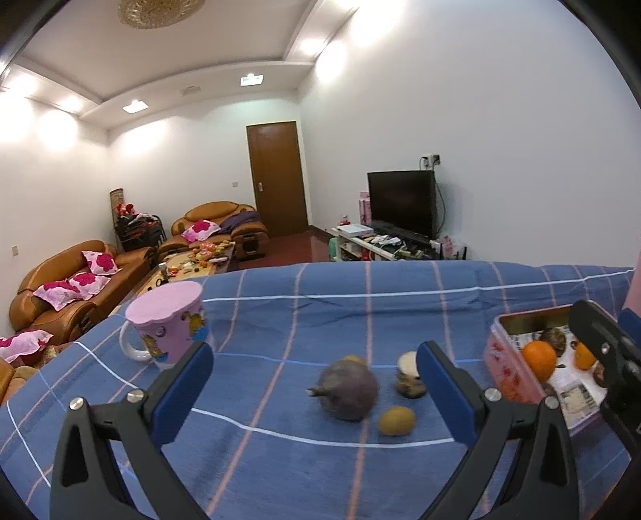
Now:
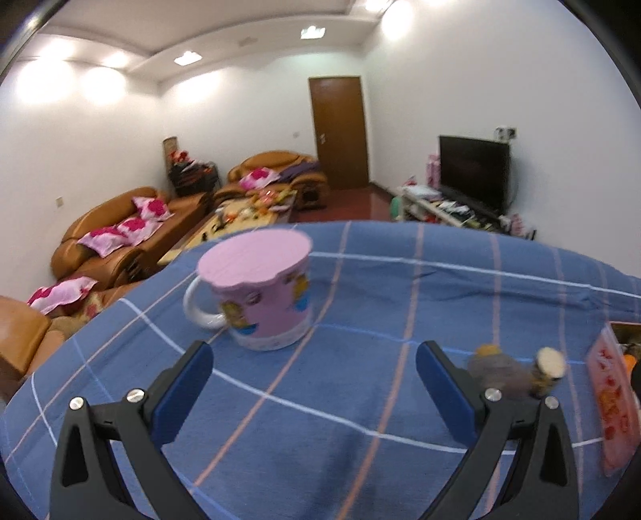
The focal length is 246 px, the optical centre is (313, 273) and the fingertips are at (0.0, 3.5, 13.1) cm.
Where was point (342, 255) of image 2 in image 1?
[238, 298]
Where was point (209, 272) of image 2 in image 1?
[132, 315]
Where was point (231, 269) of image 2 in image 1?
[146, 312]
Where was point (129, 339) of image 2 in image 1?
[82, 371]
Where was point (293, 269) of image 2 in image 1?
[187, 308]
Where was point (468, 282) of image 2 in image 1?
[341, 307]
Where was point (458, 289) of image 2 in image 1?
[331, 314]
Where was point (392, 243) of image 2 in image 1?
[277, 283]
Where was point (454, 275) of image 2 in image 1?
[327, 303]
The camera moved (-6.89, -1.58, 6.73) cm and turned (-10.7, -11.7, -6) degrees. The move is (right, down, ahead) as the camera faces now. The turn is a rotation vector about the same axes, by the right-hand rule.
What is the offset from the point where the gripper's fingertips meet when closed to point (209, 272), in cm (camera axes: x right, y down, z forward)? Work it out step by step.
Match in image 1: (132, 315)
Lens distortion: too large to triangulate
Depth by eye ≈ 18.8 cm
Right of the camera ≈ -8.4 cm
Down from the camera ≈ -0.1 cm
From the fingertips = (right, down, depth) - fingertips = (-8.4, -0.1, 18.8) - (0.0, 3.5, 13.1) = (-8.4, -3.6, 5.7) cm
Between the fingers? no
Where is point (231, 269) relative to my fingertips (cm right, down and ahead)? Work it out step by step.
Match in image 1: (146, 312)
Lens distortion: too large to triangulate
Depth by eye ≈ 18.7 cm
Right of the camera ≈ -6.5 cm
Down from the camera ≈ -0.3 cm
From the fingertips = (right, down, depth) - fingertips = (-6.5, -0.3, 18.7) - (0.0, 3.5, 13.1) = (-6.5, -3.8, 5.6) cm
Between the fingers? no
